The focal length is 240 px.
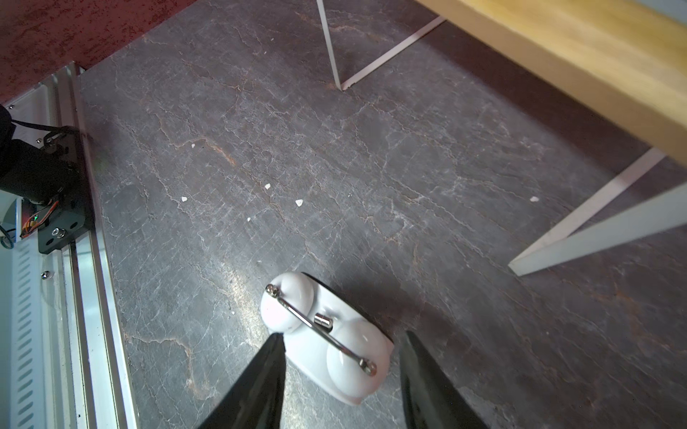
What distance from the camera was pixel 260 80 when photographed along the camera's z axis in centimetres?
37.1

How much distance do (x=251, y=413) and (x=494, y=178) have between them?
27.5 cm

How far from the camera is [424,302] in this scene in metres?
0.221

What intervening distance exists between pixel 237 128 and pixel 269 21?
21.6 cm

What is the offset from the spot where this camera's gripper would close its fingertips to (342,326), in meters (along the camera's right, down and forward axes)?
(0.001, 0.013, 0.044)

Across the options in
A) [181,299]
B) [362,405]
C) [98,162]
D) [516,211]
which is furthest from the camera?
[98,162]

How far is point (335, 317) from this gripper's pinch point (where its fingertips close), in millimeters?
54

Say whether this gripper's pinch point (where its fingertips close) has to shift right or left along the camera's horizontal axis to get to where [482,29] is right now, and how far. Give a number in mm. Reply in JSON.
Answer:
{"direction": "right", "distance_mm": 70}

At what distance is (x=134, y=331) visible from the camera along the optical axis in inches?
10.35

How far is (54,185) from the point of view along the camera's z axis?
33.6 centimetres

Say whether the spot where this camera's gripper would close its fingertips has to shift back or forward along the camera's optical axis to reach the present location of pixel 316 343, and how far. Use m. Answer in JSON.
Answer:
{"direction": "forward", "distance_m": 0.042}

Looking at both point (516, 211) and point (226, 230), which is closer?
point (516, 211)

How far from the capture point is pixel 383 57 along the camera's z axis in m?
0.339

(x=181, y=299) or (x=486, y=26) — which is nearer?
(x=486, y=26)

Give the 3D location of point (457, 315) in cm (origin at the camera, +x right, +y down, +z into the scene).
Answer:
(10.4, 8.7, 21.3)

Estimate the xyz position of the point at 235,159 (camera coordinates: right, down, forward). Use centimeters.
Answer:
(-13.9, -6.3, 32.4)

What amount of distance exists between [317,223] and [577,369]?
0.245 m

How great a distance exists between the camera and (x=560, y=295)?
204 mm

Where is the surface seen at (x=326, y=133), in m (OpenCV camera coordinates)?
(-0.017, -0.093, 0.311)

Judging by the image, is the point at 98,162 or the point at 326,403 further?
the point at 98,162

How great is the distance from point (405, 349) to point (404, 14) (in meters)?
0.432

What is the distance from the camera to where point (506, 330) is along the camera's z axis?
202 mm

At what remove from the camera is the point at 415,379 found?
7.3 centimetres

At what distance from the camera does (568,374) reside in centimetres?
18.5

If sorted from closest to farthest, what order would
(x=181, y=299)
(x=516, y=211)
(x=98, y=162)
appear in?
(x=516, y=211)
(x=181, y=299)
(x=98, y=162)

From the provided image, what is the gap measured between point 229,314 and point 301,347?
14.6 cm

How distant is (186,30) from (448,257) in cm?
58.7
